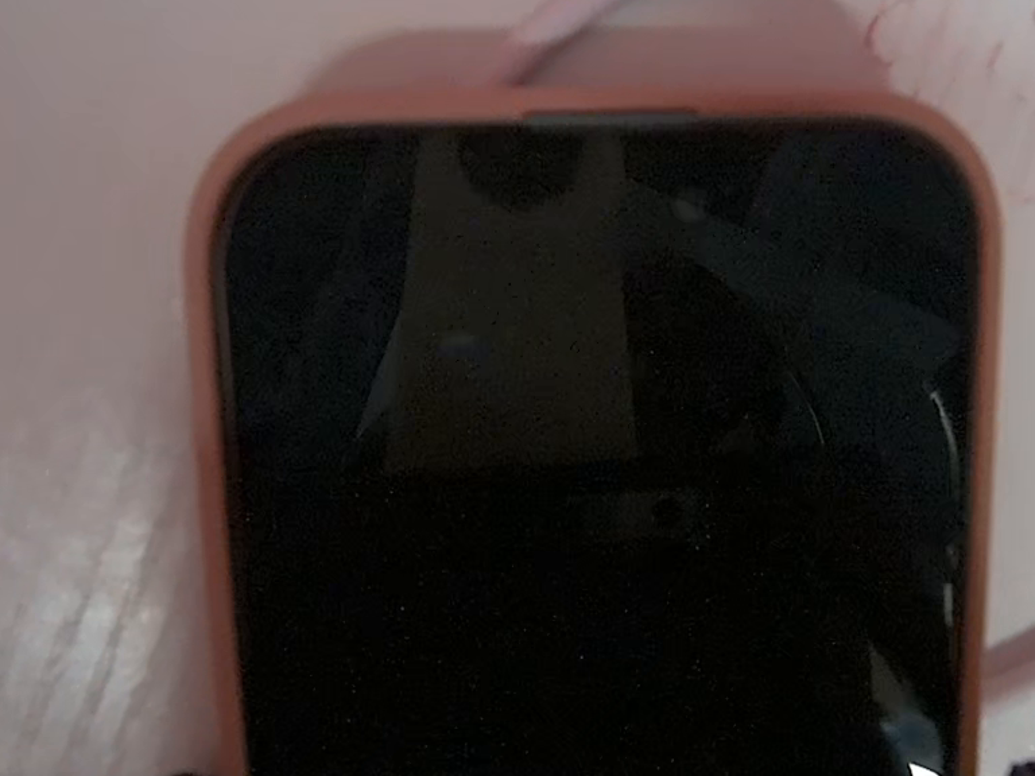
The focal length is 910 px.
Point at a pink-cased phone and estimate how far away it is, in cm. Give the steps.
Location: (593, 613)
Opposite edges: (231, 609), (964, 609)
Apparent size = 964 - 231 = 733 px
Actual size ≈ 7.3 cm
Distance from the camera = focal length × actual size / apparent size = 910 × 7.3 / 733 = 9.1 cm
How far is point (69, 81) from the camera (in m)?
0.09
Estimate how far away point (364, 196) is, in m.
0.08
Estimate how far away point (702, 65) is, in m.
0.10
